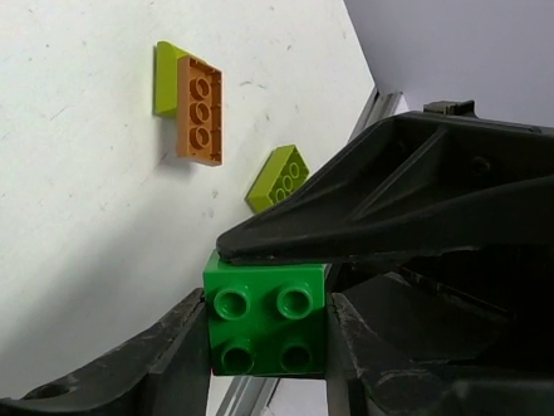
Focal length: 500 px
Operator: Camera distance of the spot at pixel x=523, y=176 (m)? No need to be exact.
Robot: 0.14m, roughly.
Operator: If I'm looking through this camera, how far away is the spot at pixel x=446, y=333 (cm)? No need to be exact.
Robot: I'd estimate 15cm.
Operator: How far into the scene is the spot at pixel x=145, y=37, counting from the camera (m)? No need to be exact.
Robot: Somewhere near 0.33m.
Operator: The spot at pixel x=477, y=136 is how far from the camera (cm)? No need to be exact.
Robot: Roughly 15cm from the viewpoint.
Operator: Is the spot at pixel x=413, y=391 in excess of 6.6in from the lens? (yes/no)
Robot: No
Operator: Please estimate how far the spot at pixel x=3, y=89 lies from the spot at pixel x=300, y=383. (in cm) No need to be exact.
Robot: Around 33cm.
